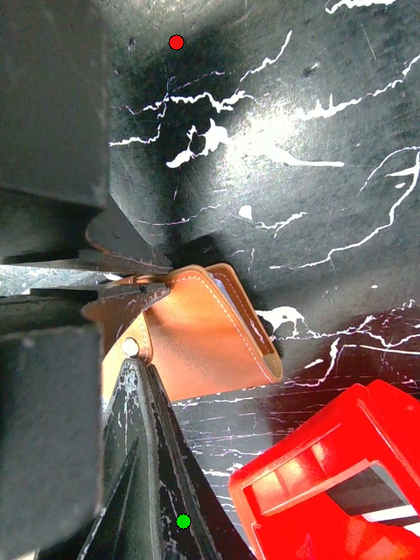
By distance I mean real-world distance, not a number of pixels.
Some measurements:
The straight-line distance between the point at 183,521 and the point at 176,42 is 0.154 m.
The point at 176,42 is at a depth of 0.109 m.
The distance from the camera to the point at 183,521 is 0.108 m.
